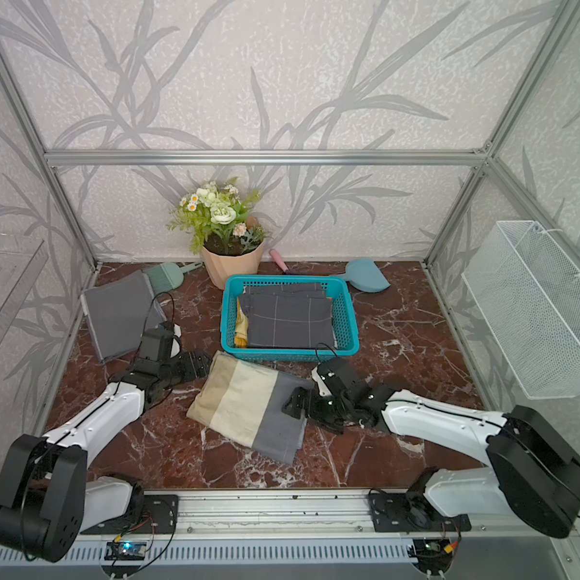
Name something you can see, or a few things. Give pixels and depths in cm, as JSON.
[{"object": "plain grey folded pillowcase", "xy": [127, 302], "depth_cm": 110.3}]
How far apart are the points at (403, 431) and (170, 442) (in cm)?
52.8
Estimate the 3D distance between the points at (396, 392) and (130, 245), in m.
0.955
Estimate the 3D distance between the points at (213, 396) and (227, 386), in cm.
4.2
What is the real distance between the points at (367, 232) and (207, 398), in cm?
75.9
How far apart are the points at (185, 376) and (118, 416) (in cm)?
26.0
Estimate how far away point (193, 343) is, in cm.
103.3
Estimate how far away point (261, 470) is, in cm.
81.3
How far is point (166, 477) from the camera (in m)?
0.804
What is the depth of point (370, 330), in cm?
106.0
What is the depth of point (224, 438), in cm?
85.1
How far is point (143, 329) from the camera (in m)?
0.699
